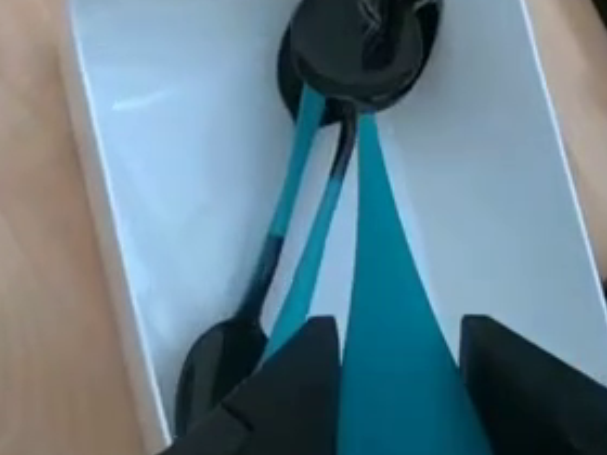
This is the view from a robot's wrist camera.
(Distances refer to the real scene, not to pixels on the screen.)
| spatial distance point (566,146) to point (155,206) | 0.201 m |
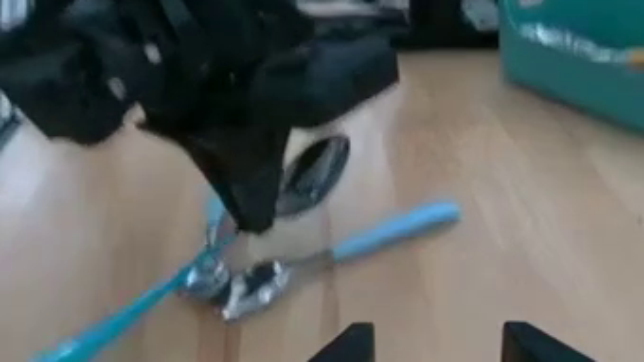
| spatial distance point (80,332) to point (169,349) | 0.047 m |
